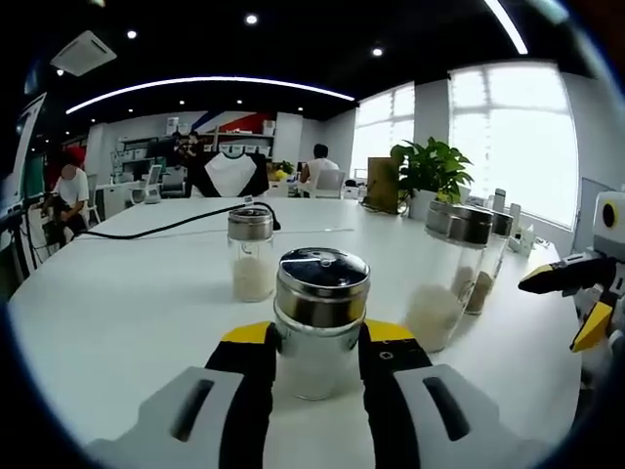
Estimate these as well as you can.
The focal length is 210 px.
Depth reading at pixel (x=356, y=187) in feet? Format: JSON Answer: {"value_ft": 11}
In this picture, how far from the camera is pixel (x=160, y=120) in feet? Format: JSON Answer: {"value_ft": 11}
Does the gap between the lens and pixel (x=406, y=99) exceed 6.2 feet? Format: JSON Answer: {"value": true}
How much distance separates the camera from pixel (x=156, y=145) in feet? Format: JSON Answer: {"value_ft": 8}
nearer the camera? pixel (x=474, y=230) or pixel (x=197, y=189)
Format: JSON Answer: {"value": "pixel (x=474, y=230)"}
